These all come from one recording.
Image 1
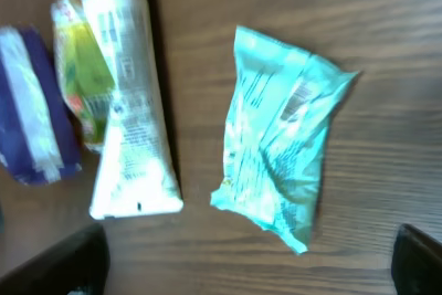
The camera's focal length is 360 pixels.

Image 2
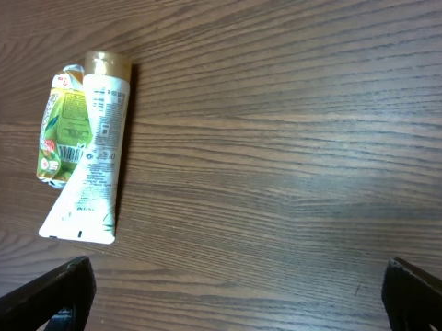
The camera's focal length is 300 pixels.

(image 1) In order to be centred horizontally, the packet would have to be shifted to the left.
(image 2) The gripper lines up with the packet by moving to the left.
